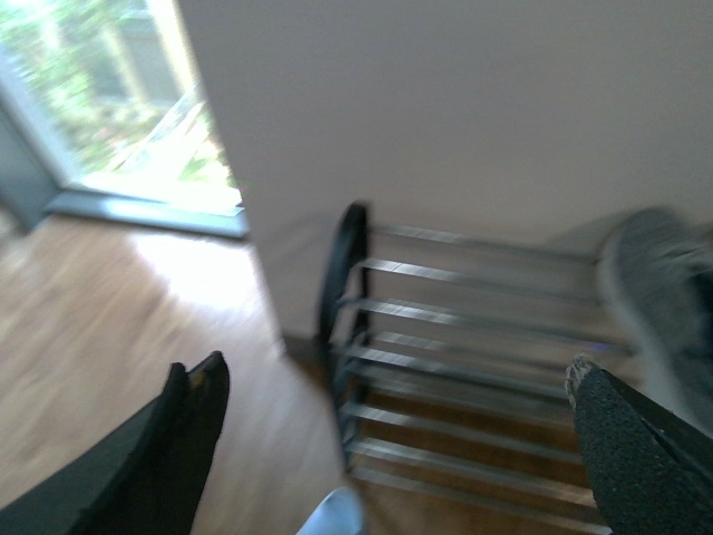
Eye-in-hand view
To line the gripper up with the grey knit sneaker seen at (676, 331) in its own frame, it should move 24 cm right and 14 cm down.
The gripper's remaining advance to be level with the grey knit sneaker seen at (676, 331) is 20 cm.
